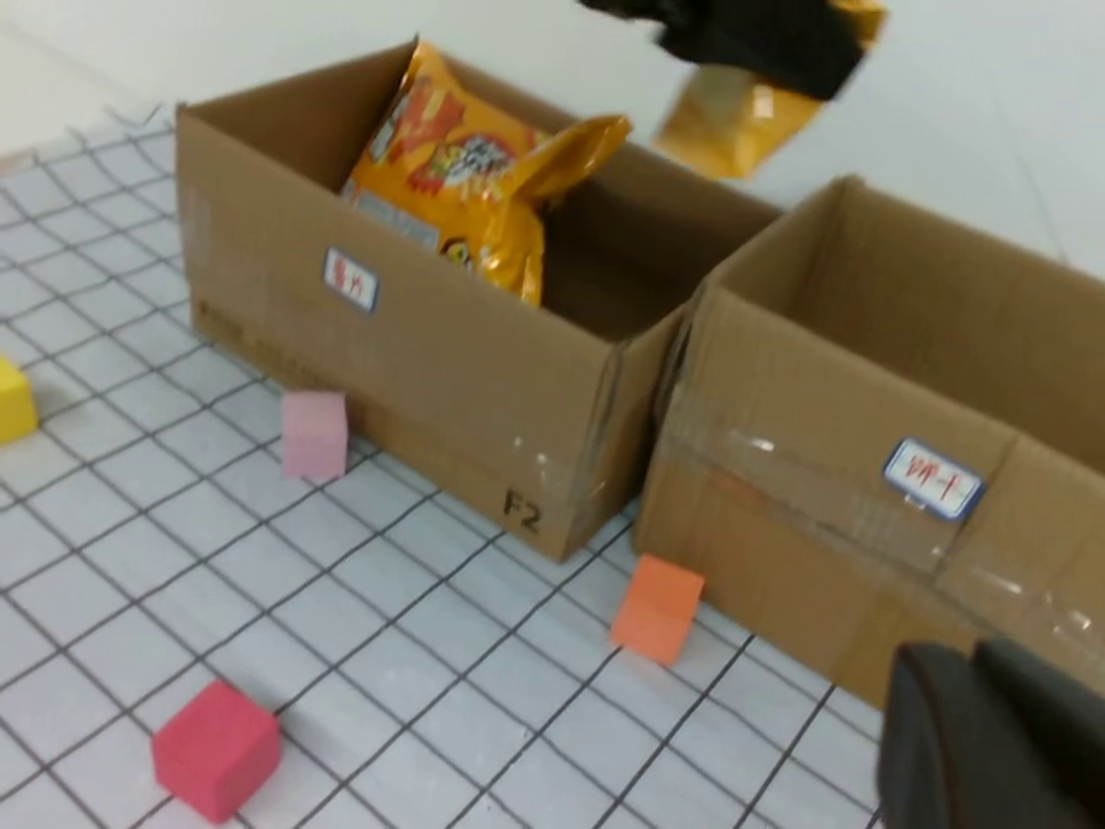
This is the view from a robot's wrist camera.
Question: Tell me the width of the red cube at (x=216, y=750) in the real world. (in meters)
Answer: 0.048

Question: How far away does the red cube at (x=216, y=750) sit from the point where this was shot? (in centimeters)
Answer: 42.6

